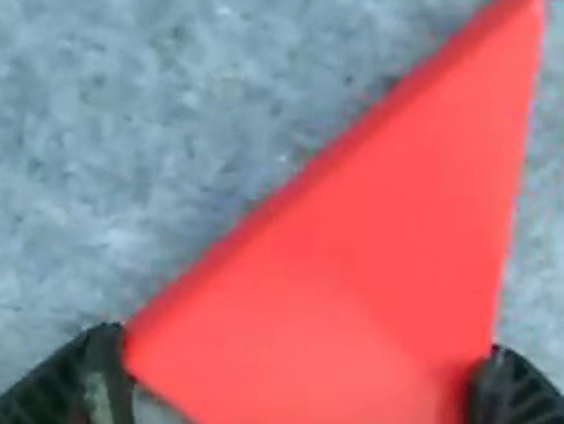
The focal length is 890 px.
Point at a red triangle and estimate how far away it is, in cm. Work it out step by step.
Position in the image: (320, 342)
Edges: (212, 249), (496, 295)
Span in the image = √((496 - 212)² + (295 - 249)²) = 288 px
Physical span ≈ 3.5 cm
Distance = focal length × physical span / span in the image = 890 × 3.5 / 288 = 10.8 cm
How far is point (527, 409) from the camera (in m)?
0.104
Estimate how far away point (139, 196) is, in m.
0.112
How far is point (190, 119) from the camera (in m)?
0.107
